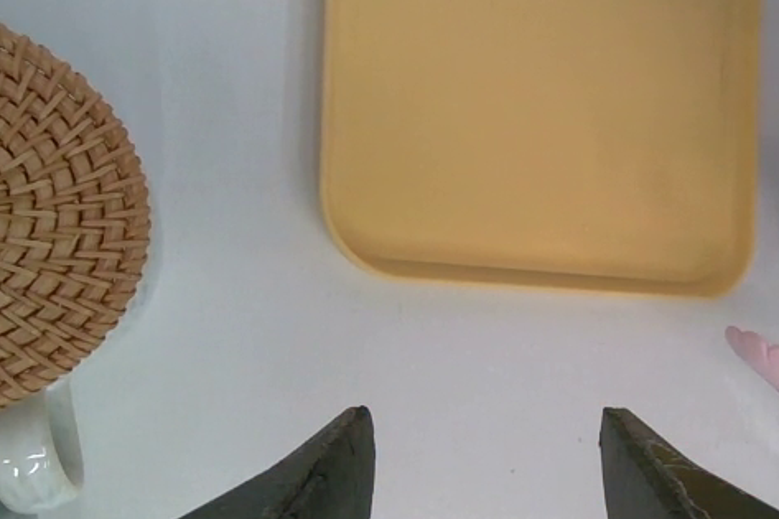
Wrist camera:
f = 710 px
- Is the yellow board at pixel (541,112) positioned on the left of my jaws? Return a boolean.
- false
- which direction does the white mug handle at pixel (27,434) need to be dragged to reach the yellow board at pixel (541,112), right or left?
- right
- Quick one: in the image, is the yellow board at pixel (541,112) down or up from the white mug handle?
- up
- Look at the white mug handle. Is the yellow board at pixel (541,112) closer to the camera than that, or farther?
- farther
